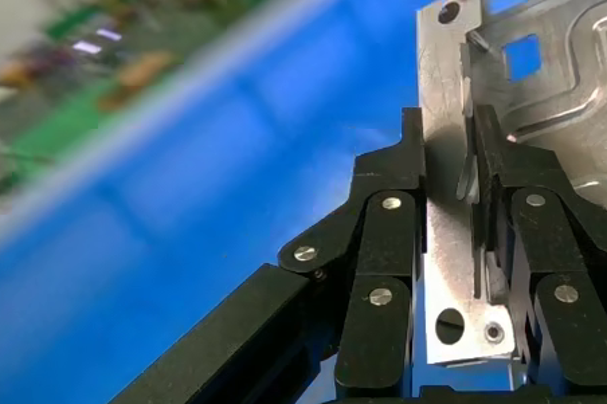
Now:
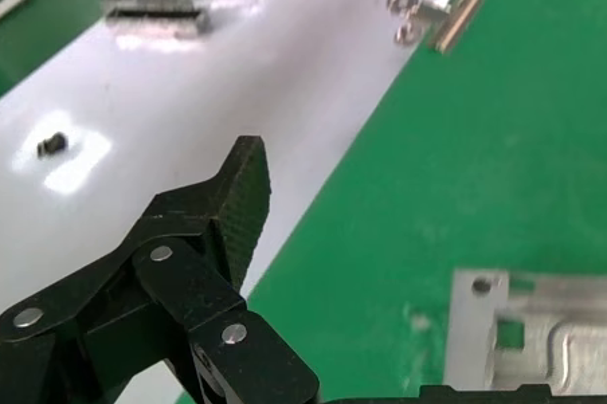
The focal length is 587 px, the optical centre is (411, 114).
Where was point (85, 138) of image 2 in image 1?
out of view
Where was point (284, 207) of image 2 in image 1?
out of view
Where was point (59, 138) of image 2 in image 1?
out of view
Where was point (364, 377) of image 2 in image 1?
out of view
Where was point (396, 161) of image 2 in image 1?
out of view
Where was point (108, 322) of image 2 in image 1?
on the gripper
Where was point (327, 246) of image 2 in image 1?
out of view
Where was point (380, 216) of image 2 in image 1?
out of view
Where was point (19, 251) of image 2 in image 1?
out of view
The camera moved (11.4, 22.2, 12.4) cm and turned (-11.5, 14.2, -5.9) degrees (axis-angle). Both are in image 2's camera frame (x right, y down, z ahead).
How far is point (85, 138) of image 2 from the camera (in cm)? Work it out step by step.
In image 1: out of view, so can't triangulate
Depth ≈ 57.1 cm
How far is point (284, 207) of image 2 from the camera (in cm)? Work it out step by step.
In image 1: out of view, so can't triangulate
Depth ≈ 49.4 cm
